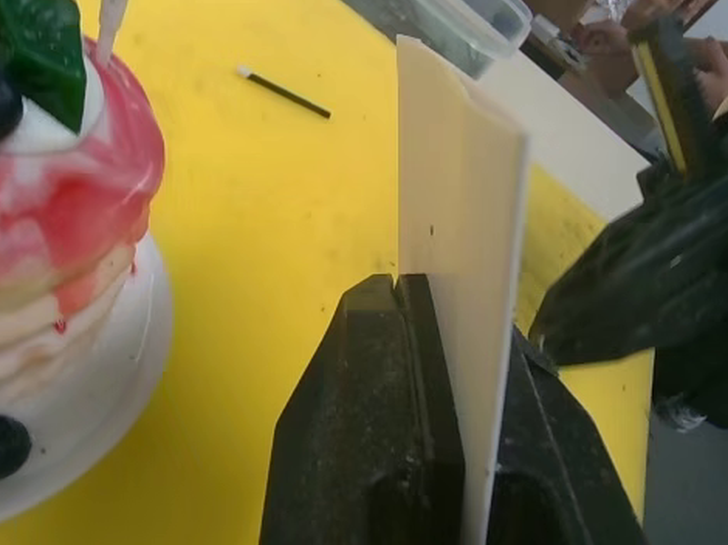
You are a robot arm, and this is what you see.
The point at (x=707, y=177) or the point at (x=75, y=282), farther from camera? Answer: Of the two, the point at (x=707, y=177) and the point at (x=75, y=282), the farther is the point at (x=707, y=177).
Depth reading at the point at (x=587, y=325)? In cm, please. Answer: The camera sees the point at (x=587, y=325) at a depth of 13.5 cm.
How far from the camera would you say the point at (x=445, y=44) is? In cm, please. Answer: In this image, the depth of the point at (x=445, y=44) is roughly 40.4 cm.
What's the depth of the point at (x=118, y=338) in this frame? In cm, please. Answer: The distance between the camera and the point at (x=118, y=338) comes out to 16.1 cm.
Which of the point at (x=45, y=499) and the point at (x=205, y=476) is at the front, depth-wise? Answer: Of the point at (x=45, y=499) and the point at (x=205, y=476), the shallower in depth is the point at (x=45, y=499).
